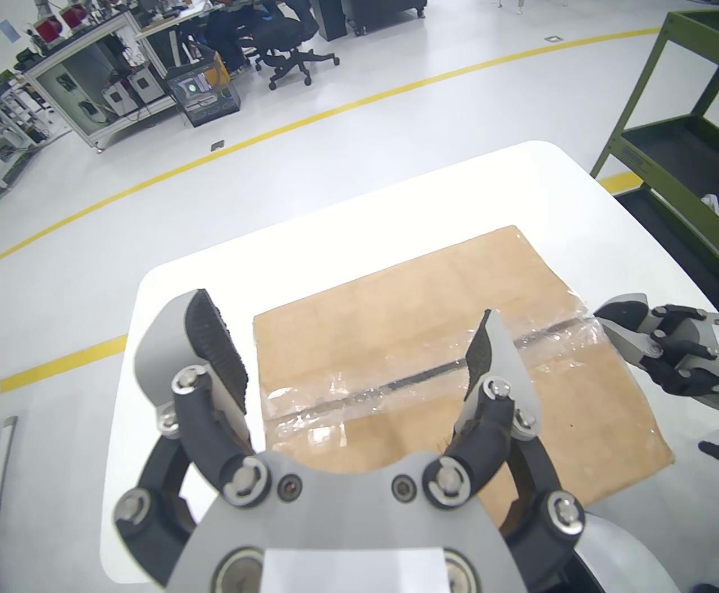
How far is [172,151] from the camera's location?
2.25 meters

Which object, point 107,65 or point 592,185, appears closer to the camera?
point 592,185

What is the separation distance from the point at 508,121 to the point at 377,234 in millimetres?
1711

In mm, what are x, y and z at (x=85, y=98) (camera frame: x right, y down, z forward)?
(-2548, -1927, 2296)

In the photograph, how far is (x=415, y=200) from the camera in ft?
1.83

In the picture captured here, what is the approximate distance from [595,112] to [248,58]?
3.58 meters

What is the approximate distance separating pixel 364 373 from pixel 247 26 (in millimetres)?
3889

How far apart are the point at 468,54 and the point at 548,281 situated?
2876 millimetres

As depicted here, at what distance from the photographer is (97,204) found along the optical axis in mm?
2099

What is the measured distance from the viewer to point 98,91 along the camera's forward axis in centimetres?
235.1

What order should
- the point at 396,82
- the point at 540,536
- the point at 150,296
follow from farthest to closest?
1. the point at 396,82
2. the point at 150,296
3. the point at 540,536

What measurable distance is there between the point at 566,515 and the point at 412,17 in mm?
4304

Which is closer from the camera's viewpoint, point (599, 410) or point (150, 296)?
point (599, 410)

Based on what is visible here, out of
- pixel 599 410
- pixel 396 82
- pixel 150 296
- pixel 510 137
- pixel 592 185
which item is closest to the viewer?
pixel 599 410

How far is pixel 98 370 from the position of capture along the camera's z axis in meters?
1.30

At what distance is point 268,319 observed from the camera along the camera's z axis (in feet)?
0.99

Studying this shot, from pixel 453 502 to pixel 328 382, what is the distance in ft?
0.67

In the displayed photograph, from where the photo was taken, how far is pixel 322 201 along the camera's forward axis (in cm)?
155.2

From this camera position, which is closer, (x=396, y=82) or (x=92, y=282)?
(x=92, y=282)

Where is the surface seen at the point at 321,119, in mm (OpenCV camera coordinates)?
(-224, -1370, 2005)

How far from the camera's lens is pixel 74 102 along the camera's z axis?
2279 millimetres

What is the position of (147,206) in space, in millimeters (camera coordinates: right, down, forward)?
(-1500, -687, 1916)

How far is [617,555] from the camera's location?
0.27 meters
